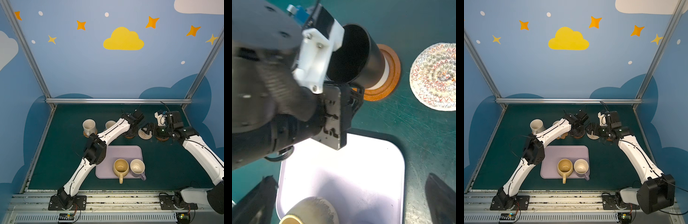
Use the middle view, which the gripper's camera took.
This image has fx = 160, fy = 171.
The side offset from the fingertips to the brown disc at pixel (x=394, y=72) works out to 0.092 metres to the right.
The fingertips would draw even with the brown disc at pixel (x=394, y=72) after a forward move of 0.219 metres.
